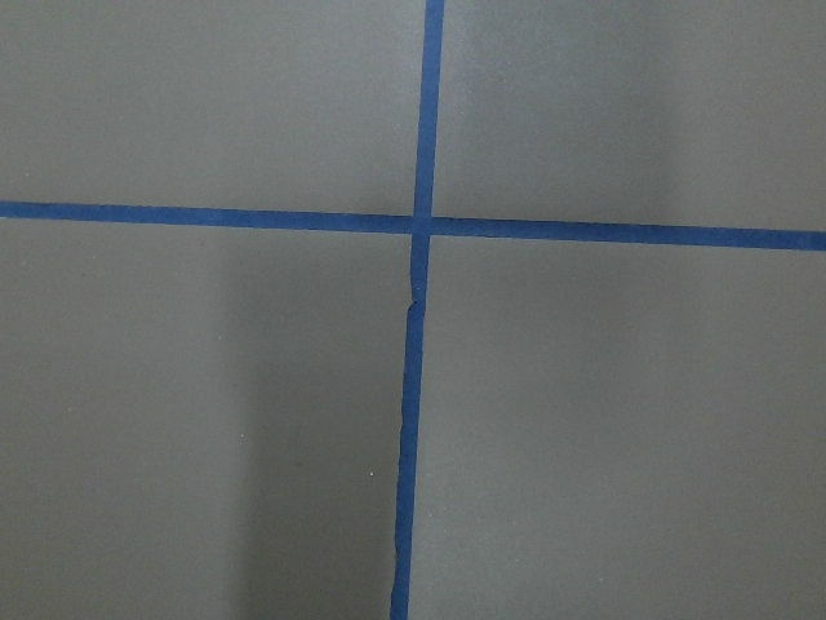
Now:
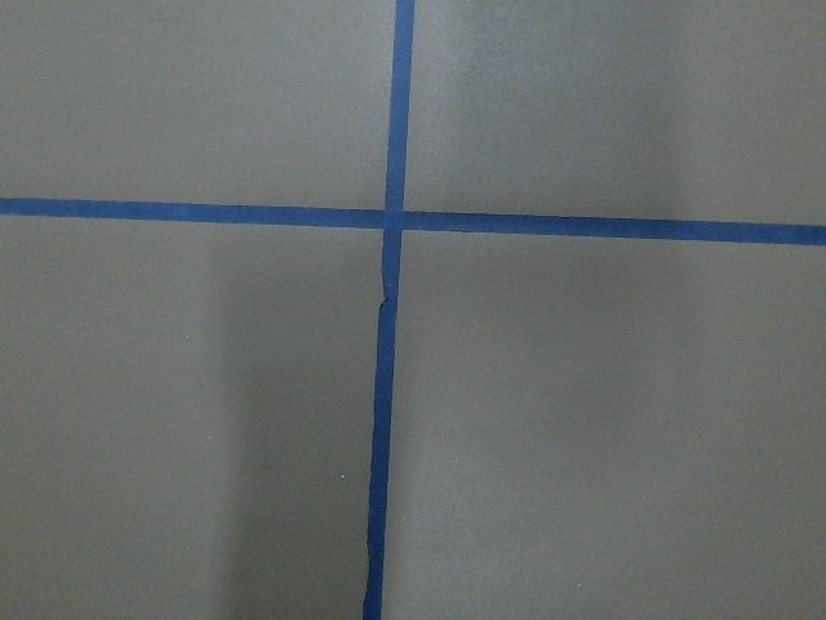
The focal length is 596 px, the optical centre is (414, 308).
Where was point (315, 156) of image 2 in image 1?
[345, 163]
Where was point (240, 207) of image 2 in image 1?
[272, 212]
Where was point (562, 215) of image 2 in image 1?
[585, 221]
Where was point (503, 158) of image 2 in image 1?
[529, 166]
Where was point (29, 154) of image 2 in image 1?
[63, 159]
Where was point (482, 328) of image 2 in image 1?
[507, 331]
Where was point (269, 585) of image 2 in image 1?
[299, 579]
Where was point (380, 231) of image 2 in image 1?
[408, 236]
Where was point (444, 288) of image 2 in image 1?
[471, 292]
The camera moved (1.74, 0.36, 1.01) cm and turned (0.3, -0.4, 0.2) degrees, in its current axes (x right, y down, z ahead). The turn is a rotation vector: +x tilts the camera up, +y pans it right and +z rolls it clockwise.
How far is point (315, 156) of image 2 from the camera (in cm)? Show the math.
Same point in image 1: (345, 163)
Lens distortion: small
With the camera's turn undone = (345, 163) rotated by (-0.3, 0.4, -0.2) degrees = (349, 167)
Parallax in x = 349 - 315 = 34 px
Pixels from centre = 349 - 414 = -65 px
Depth = (focal length · move right - pixels from centre · move ahead) / parallax = (596 · 1.74 - (-65) · 1.01) / 34 = (1037.04 - (-65.65)) / 34 = 1102.69 / 34 = 32.4 cm
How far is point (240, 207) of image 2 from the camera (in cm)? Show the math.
Same point in image 1: (272, 212)
Lens distortion: small
With the camera's turn undone = (272, 212) rotated by (-0.3, 0.4, -0.2) degrees = (276, 216)
Parallax in x = 276 - 240 = 36 px
Pixels from centre = 276 - 414 = -138 px
Depth = (focal length · move right - pixels from centre · move ahead) / parallax = (596 · 1.74 - (-138) · 1.01) / 36 = (1037.04 - (-139.38)) / 36 = 1176.42 / 36 = 32.7 cm
